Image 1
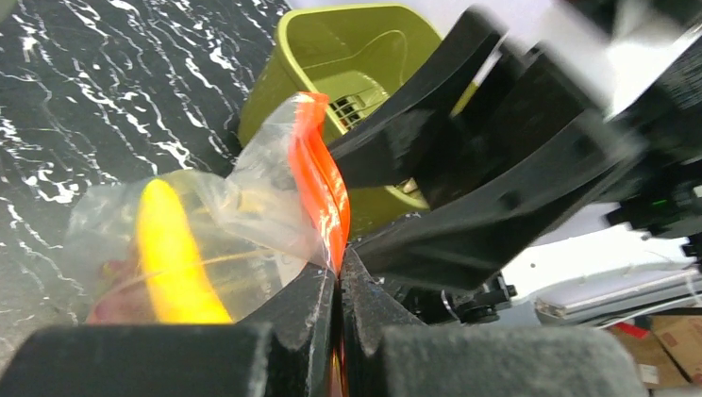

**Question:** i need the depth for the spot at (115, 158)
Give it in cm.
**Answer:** 43.0 centimeters

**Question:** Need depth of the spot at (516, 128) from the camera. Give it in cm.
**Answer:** 18.7 centimeters

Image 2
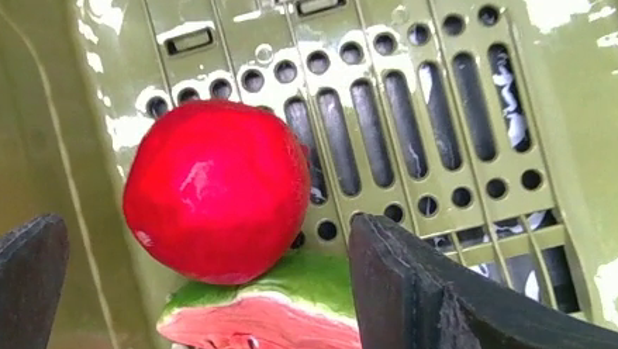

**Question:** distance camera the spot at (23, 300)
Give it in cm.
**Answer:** 11.5 centimeters

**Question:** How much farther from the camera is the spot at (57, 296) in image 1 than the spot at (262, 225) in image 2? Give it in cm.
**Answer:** 11.7 centimeters

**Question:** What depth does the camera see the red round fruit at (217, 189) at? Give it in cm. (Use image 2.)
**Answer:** 21.7 centimeters

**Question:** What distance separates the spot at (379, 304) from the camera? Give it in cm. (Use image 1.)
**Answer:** 9.1 centimeters

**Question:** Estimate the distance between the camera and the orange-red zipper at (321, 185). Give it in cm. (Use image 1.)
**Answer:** 13.1 centimeters

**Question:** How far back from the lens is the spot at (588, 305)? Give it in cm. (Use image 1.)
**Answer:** 69.3 centimeters

